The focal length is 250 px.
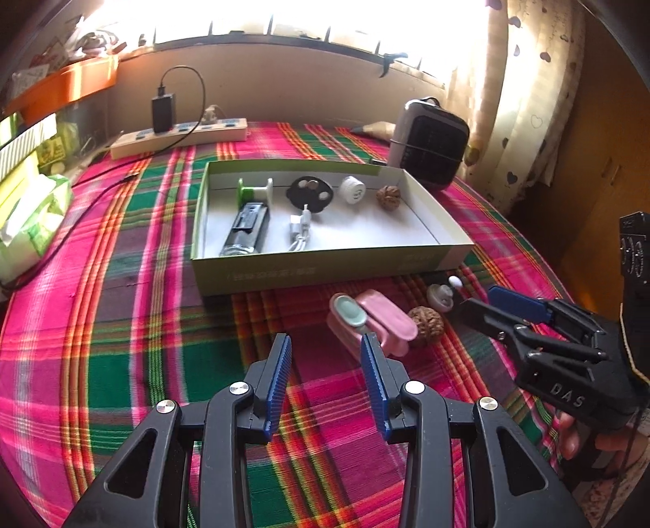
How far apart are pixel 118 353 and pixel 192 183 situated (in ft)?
0.679

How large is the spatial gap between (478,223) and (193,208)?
386 millimetres

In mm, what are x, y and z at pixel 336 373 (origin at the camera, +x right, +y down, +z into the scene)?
(7, 59, 142)

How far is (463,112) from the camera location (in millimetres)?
460

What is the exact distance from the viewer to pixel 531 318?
14.2cm

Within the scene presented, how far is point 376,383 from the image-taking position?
83mm

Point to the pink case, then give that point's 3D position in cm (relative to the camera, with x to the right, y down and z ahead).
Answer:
(372, 321), at (2.9, 2.8, 14.8)

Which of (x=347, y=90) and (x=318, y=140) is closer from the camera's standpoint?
(x=318, y=140)

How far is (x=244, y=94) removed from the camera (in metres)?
0.447

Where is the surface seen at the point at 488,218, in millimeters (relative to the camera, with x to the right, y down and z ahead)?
(281, -99, 357)

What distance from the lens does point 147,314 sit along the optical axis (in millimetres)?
138

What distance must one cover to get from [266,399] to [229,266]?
0.092 meters

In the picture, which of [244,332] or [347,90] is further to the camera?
[347,90]

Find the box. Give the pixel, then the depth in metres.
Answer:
(325, 268), 0.171 metres

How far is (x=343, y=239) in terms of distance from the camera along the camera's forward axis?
22.6 centimetres

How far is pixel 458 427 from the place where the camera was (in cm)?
6.2

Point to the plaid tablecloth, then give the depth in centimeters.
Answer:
(134, 366), 11.3 centimeters

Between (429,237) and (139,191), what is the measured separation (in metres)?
0.343

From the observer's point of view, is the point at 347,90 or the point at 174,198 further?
the point at 347,90

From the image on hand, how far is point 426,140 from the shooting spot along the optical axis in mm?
299
